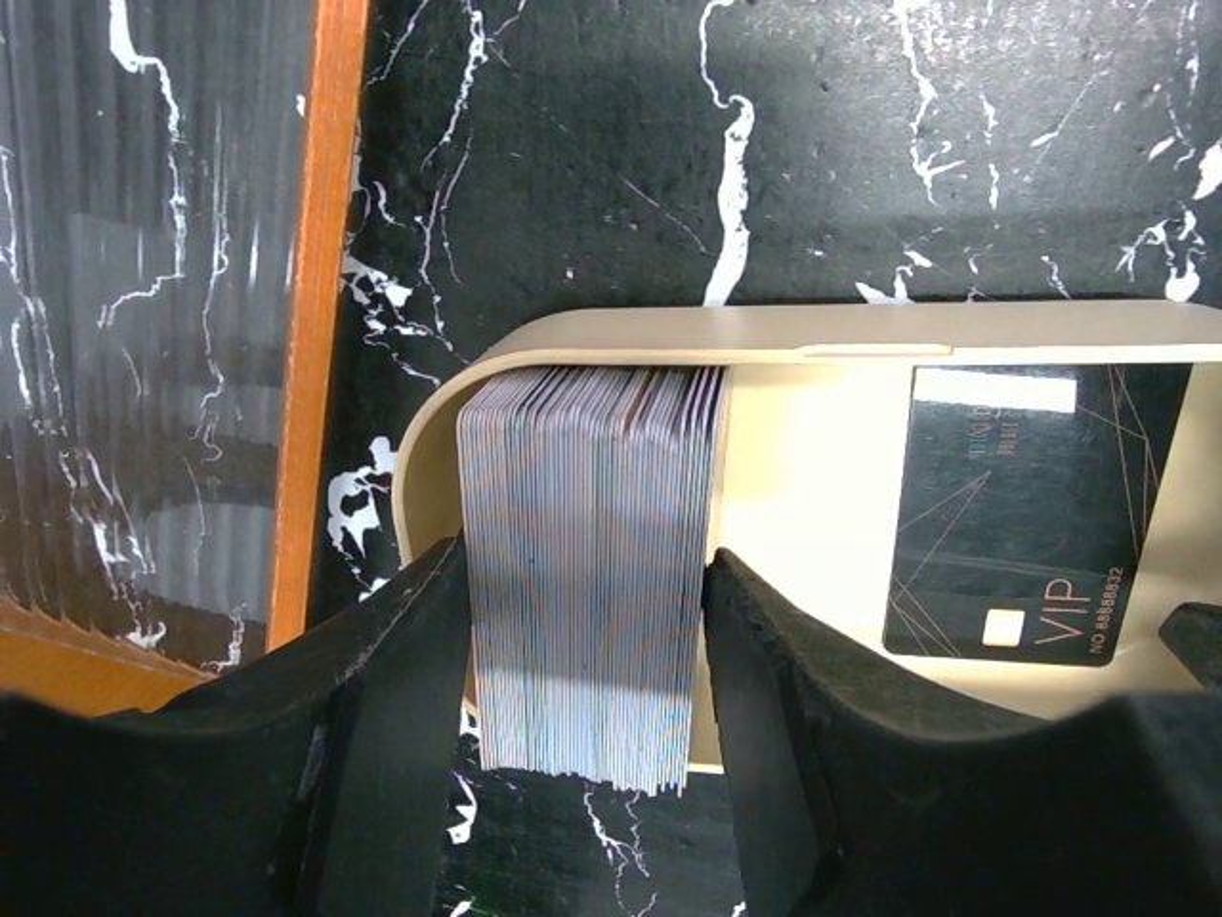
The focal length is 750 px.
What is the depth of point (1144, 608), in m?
0.175
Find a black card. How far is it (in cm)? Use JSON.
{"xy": [1033, 463], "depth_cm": 16.6}
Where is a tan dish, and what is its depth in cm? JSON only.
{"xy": [850, 390], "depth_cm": 16.8}
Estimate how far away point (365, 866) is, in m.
0.080
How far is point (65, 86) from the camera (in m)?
0.177
